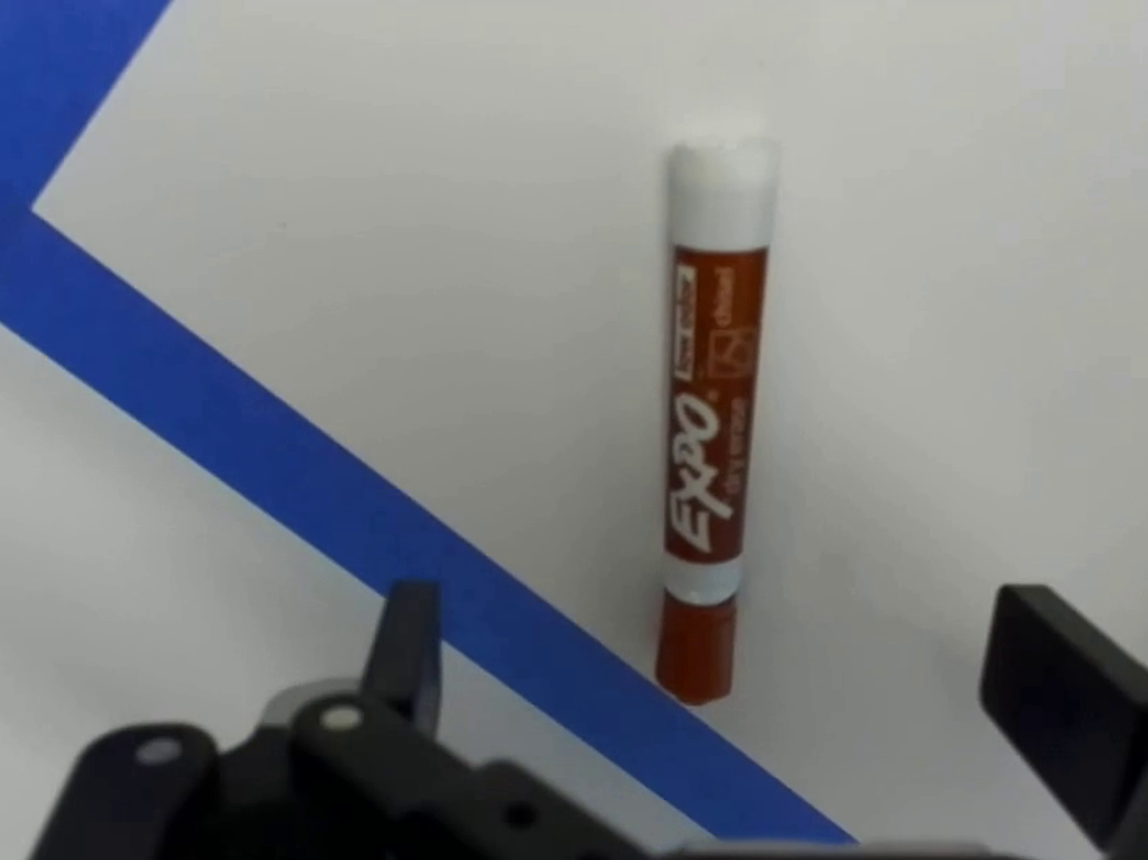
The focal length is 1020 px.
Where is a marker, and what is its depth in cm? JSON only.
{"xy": [722, 175], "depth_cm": 18.3}
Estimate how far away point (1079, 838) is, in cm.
26.2
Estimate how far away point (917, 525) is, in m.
0.221
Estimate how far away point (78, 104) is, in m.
0.180
